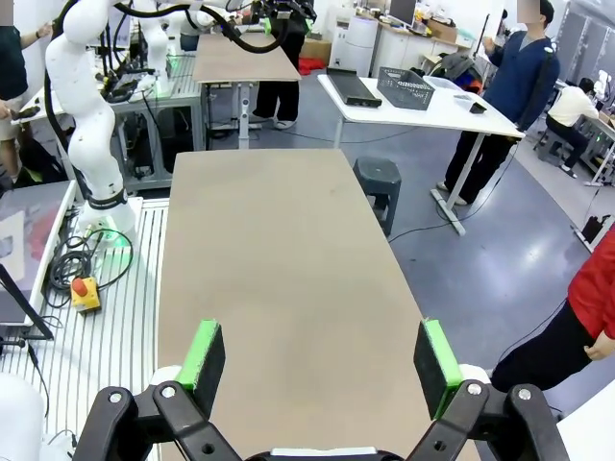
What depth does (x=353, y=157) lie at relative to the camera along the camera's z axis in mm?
2925

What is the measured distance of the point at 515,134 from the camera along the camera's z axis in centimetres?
177.7

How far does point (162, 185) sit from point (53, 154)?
1.011 m

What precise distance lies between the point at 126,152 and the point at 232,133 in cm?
103.2

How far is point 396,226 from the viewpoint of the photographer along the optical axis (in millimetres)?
2379

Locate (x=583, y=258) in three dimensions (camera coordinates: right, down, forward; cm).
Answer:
(242.9, 17.2, 240.4)

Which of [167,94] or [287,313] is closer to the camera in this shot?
[287,313]

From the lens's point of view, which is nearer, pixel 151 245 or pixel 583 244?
pixel 151 245

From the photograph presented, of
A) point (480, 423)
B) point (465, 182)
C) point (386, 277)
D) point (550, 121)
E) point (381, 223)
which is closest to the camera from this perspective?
point (480, 423)

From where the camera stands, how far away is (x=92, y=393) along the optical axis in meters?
0.670

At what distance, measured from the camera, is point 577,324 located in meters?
0.843

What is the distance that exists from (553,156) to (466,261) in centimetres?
283.3

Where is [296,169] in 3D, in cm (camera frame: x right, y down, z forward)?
(-4.2, -23.1, 113.7)

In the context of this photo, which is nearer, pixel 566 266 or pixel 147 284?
pixel 147 284

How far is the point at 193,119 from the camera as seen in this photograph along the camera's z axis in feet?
6.227

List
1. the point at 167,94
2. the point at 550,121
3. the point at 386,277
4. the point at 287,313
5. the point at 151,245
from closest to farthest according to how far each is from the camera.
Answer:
the point at 287,313
the point at 386,277
the point at 151,245
the point at 167,94
the point at 550,121

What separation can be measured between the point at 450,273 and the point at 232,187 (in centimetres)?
162.2

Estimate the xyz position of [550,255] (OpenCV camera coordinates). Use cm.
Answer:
(195.5, 13.4, 235.9)

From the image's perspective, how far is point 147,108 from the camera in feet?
5.629

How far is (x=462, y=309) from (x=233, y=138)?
7.409 ft

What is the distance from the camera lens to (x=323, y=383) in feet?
2.140

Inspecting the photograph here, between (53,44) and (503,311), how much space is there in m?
2.449

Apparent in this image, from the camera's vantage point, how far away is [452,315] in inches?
74.48
